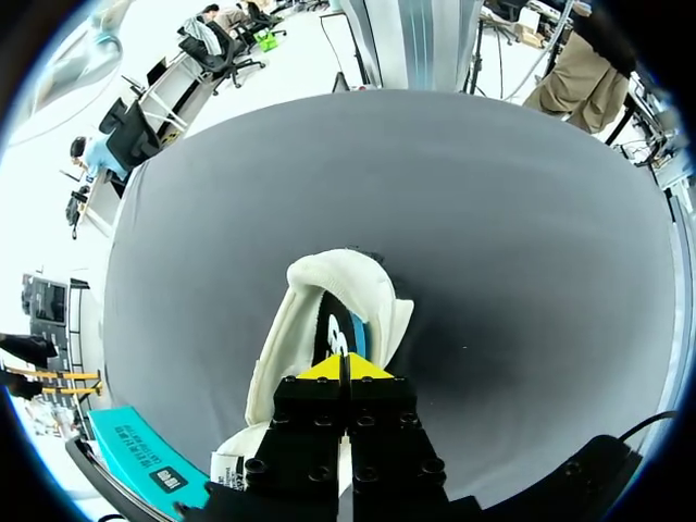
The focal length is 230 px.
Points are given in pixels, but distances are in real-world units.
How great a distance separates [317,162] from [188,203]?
23.9cm

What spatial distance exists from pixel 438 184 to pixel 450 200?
2.3 cm

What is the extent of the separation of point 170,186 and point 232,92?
2.359 metres

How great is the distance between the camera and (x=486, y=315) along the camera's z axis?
7.25 inches

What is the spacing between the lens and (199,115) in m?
1.794

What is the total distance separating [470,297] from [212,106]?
288.8cm

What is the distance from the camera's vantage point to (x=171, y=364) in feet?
0.855

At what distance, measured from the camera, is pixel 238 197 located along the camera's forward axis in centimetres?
28.3

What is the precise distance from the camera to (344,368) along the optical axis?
0.099 metres

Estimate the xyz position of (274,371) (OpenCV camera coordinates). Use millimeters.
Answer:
(-45, 66, 129)

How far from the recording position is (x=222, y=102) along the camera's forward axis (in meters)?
1.718

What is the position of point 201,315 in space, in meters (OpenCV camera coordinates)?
(-0.193, 0.066, 0.259)

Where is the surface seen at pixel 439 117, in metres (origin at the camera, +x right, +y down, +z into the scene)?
(0.124, -0.197, 0.239)

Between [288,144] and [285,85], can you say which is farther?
[285,85]

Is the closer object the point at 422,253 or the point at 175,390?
the point at 422,253

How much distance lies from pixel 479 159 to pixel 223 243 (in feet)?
1.105

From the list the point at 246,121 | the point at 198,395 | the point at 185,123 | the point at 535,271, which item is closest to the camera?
the point at 535,271

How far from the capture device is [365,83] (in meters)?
0.899

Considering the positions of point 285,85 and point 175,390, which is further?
point 285,85

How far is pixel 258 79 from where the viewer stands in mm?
1659

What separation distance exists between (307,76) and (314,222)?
2.056m

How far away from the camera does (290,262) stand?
242 mm

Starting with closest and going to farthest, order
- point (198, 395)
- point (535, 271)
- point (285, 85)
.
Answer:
point (535, 271) → point (198, 395) → point (285, 85)
